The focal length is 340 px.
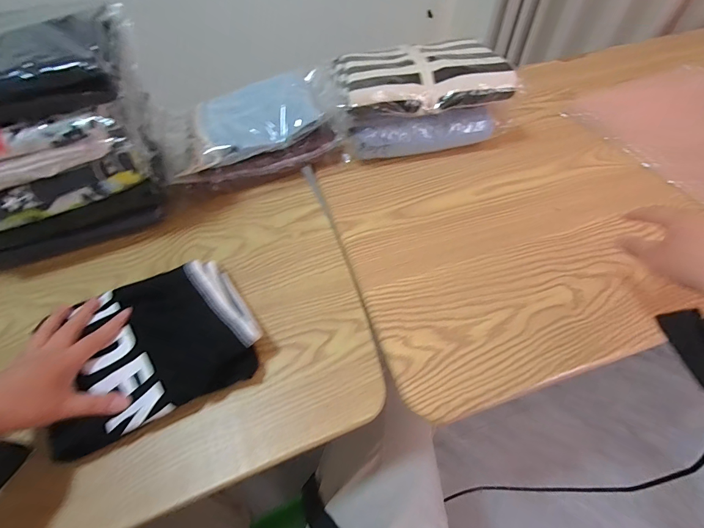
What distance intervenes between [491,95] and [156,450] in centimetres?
61.2

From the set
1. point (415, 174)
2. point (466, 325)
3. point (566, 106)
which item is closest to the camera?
point (466, 325)

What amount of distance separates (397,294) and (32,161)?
1.416 ft

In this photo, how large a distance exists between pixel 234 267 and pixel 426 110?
353 mm

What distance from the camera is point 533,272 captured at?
432mm

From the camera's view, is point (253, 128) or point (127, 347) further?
point (253, 128)

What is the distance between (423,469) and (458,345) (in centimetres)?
22.3

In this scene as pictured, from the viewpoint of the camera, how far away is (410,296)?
41.9cm

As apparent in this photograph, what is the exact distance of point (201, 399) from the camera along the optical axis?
14.23 inches

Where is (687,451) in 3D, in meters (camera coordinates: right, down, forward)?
(0.878, 0.492, 0.893)

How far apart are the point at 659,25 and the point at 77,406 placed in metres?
1.546

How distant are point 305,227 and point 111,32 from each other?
319mm

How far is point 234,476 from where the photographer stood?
0.326 meters

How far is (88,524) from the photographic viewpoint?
305 mm

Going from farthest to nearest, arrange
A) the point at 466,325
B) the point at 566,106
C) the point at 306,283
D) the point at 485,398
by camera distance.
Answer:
the point at 566,106 > the point at 306,283 > the point at 466,325 > the point at 485,398

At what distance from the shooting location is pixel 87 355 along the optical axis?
1.161 ft

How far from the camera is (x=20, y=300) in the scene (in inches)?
17.44

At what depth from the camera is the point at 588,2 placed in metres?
1.090

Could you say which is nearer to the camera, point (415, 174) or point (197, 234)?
point (197, 234)

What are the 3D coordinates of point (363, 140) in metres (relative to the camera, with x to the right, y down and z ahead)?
(0.018, -0.188, 0.520)

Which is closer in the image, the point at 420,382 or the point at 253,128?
the point at 420,382

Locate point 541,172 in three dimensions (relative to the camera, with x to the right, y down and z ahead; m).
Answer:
(0.300, -0.146, 0.540)

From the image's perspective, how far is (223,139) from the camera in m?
0.495
